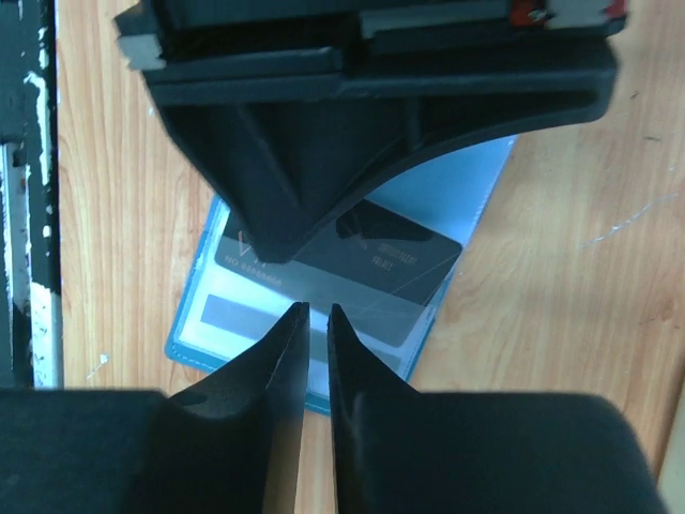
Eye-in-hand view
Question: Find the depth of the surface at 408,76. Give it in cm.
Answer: 8.6

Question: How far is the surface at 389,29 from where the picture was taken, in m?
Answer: 0.085

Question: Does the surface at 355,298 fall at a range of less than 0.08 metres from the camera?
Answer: no

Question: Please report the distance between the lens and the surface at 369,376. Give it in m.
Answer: 0.088

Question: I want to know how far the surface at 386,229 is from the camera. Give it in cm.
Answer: 17.7

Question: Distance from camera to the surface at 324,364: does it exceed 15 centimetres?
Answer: yes

